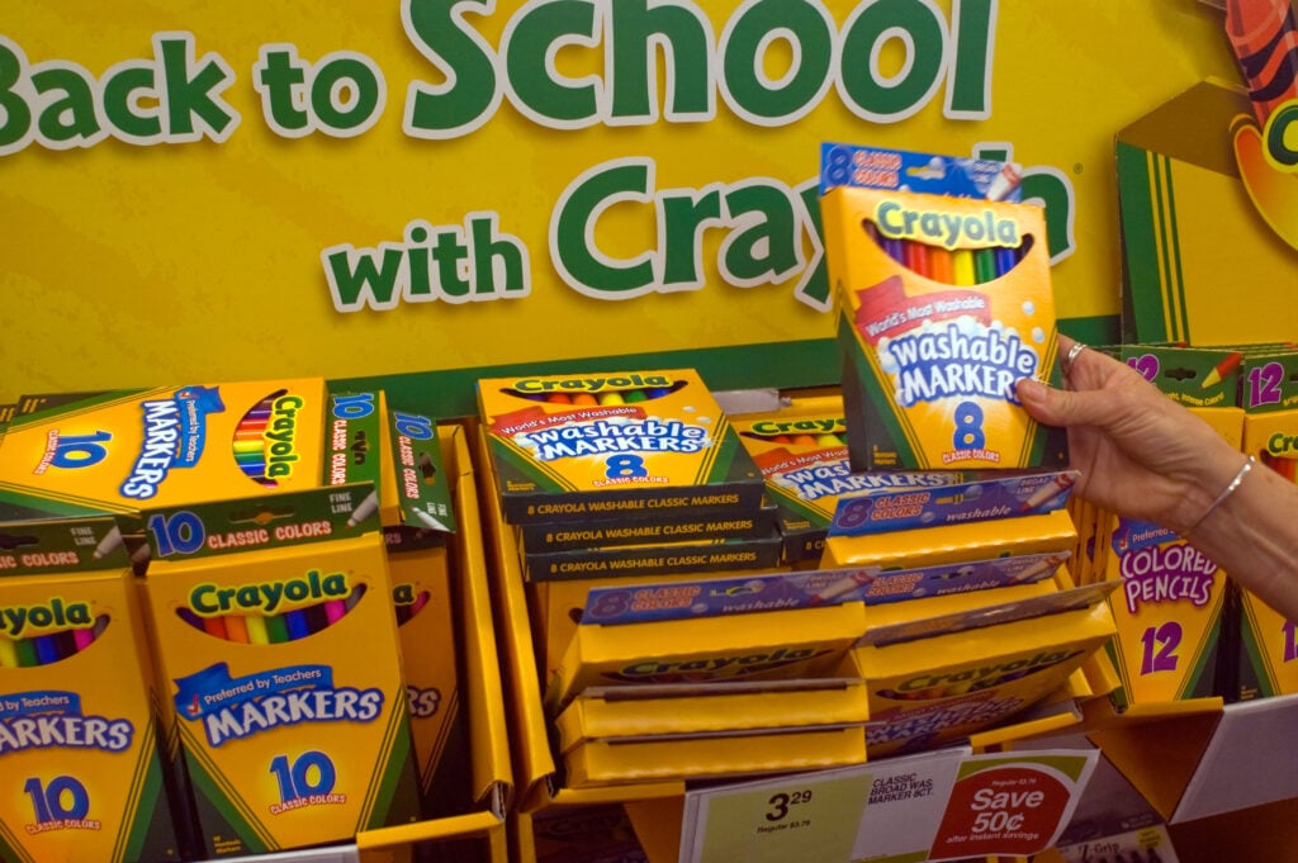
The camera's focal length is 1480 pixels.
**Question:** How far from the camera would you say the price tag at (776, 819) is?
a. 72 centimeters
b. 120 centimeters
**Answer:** a.

